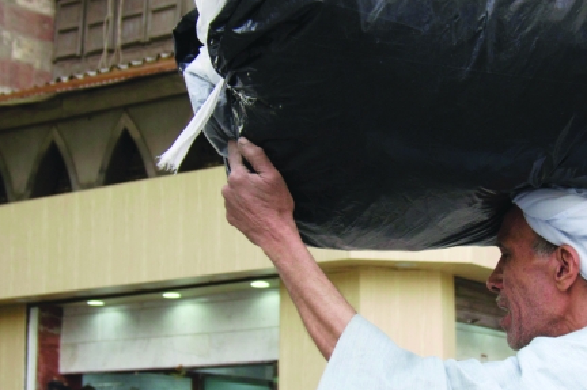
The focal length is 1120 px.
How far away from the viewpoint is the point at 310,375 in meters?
10.9

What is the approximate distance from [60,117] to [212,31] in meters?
11.6

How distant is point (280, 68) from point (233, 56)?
0.09 metres

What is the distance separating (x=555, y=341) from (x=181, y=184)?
1027 centimetres

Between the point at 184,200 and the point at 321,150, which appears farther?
the point at 184,200

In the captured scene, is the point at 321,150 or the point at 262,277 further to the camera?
the point at 262,277

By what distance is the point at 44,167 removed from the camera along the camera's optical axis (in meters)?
13.4

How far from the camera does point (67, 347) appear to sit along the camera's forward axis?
42.9ft

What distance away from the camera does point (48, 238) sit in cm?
1276

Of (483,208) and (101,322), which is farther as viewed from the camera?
(101,322)

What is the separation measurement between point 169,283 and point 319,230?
10.0 meters

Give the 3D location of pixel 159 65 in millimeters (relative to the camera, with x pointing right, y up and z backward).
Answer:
(-1302, 1261, -11312)

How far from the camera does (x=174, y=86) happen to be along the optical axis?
1195 centimetres

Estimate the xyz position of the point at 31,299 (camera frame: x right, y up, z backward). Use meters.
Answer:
(-2.93, -1.19, -12.91)

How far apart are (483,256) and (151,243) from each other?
3.49m

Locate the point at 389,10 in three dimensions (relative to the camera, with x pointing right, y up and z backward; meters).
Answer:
(0.14, 0.26, -1.60)

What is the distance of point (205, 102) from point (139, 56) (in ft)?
38.5

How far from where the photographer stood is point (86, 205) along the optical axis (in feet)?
40.8

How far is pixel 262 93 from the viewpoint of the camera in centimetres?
171

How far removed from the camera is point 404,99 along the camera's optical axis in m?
1.67

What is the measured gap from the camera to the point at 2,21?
14141 mm
